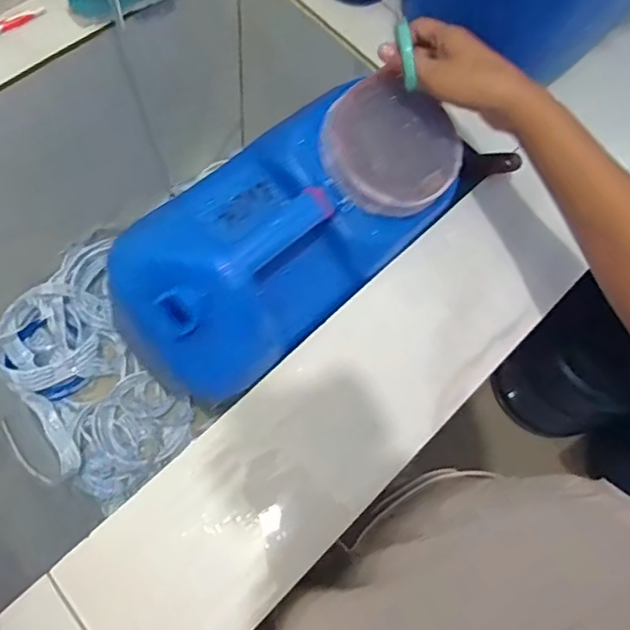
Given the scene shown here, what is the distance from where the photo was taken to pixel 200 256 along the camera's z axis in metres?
0.43

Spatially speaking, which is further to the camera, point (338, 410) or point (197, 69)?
point (197, 69)

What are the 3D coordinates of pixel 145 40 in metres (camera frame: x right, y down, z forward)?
(-0.231, -0.375, 0.730)

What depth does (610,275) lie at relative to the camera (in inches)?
15.83

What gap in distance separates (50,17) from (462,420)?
1154mm

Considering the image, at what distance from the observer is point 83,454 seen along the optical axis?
811 mm

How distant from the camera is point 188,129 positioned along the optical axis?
2.828 ft

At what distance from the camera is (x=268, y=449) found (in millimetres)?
502

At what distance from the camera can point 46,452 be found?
0.80 meters

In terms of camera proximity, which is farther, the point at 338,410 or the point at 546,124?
the point at 338,410

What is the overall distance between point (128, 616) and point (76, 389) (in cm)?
48.0

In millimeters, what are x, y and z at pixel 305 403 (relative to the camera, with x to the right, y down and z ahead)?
(-9, 74, 508)

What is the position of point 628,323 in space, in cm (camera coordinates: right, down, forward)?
(21.7, 0.4, 40.8)

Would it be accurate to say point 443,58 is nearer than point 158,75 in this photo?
Yes

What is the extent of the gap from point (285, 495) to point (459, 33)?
40.4 centimetres

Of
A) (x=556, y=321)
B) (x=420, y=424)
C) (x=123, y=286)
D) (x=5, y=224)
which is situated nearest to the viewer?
(x=123, y=286)

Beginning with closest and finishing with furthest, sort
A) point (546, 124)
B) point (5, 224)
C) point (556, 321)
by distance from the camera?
1. point (546, 124)
2. point (5, 224)
3. point (556, 321)

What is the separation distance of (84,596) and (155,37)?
2.147ft

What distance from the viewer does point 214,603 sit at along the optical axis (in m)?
0.46

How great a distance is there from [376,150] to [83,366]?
0.57 metres

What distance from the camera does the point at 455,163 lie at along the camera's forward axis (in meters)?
0.49

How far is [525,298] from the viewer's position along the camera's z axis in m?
0.53

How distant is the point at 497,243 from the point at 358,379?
7.43 inches
